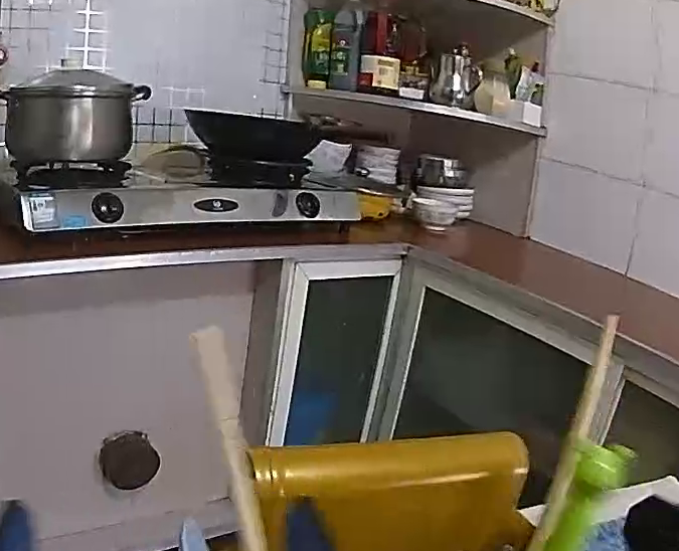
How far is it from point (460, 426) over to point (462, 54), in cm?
About 96 cm apart.
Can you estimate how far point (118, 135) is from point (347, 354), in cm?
It's about 67 cm.
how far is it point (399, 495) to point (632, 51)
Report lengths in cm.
It's about 165 cm.
